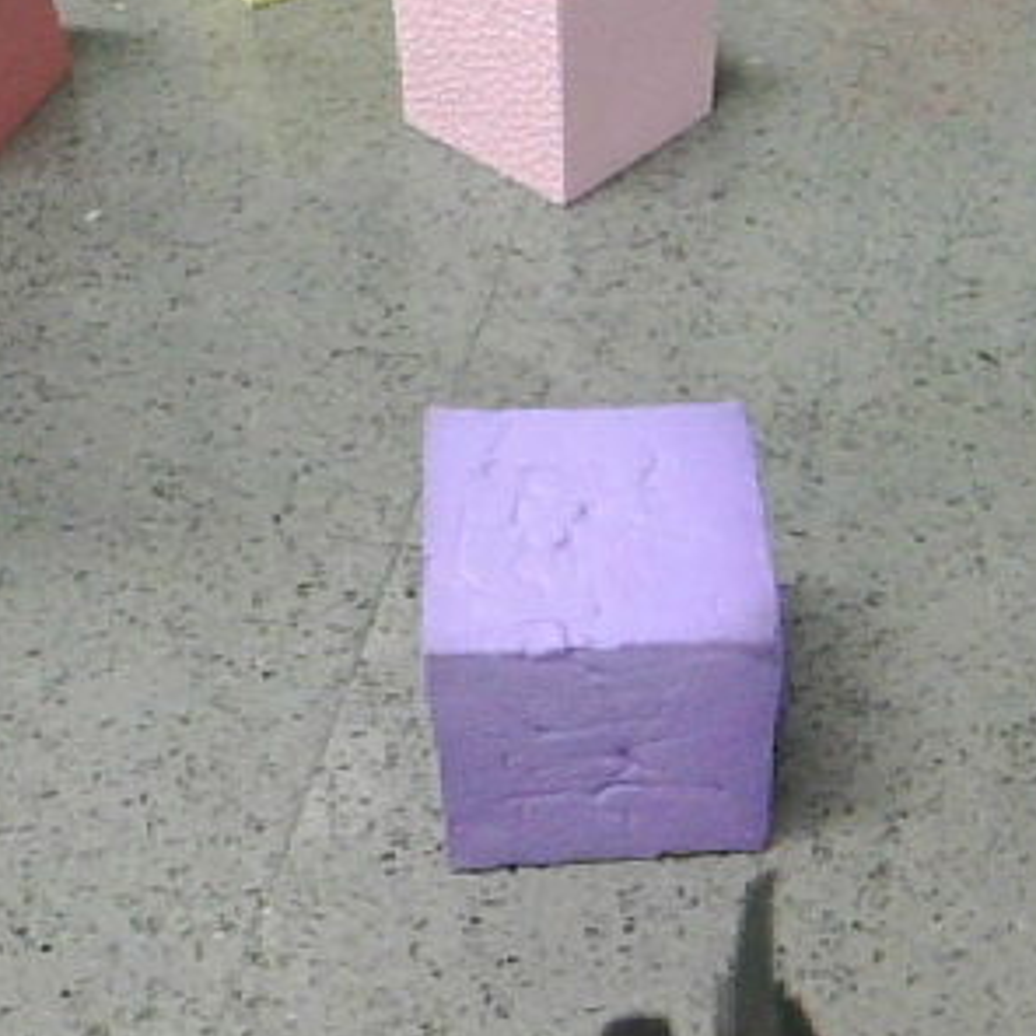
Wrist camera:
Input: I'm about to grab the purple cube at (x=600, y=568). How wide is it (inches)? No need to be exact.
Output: 2
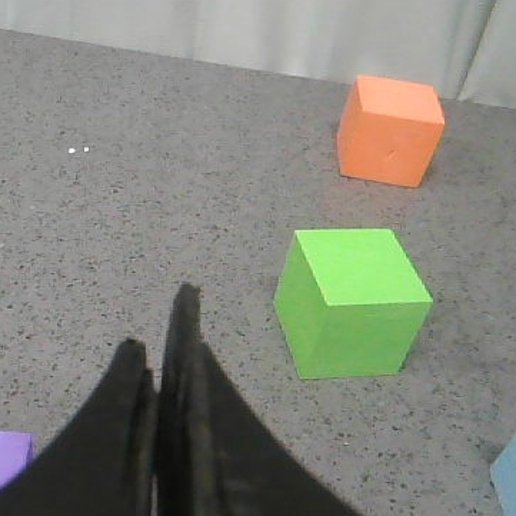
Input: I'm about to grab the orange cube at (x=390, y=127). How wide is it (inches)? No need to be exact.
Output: 3
